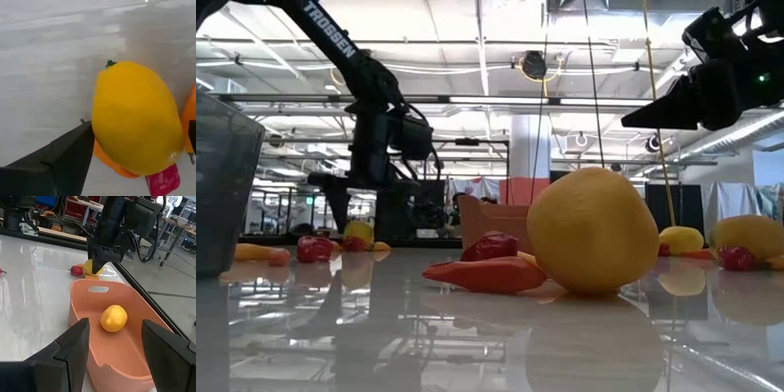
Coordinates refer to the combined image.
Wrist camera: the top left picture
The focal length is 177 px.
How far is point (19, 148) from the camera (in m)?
0.147
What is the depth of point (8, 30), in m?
0.114
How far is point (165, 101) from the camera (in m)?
0.096
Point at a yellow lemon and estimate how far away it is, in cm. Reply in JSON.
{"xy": [136, 118], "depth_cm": 9.0}
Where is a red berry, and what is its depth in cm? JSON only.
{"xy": [163, 179], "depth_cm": 12.1}
